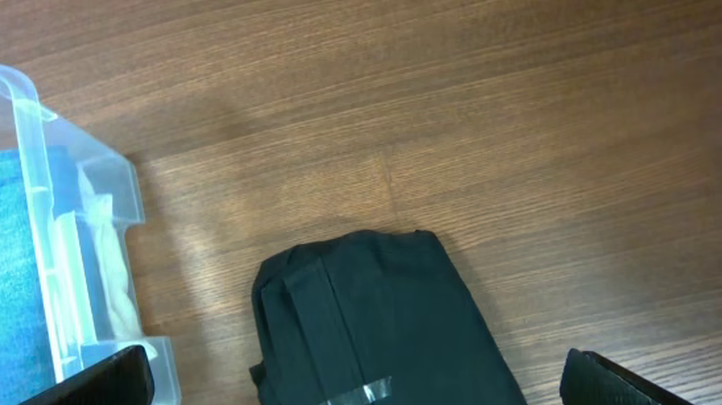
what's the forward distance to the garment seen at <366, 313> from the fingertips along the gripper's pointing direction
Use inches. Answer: 7.2
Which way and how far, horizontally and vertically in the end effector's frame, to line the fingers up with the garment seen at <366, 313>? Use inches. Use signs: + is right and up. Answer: (-0.1, -5.0)
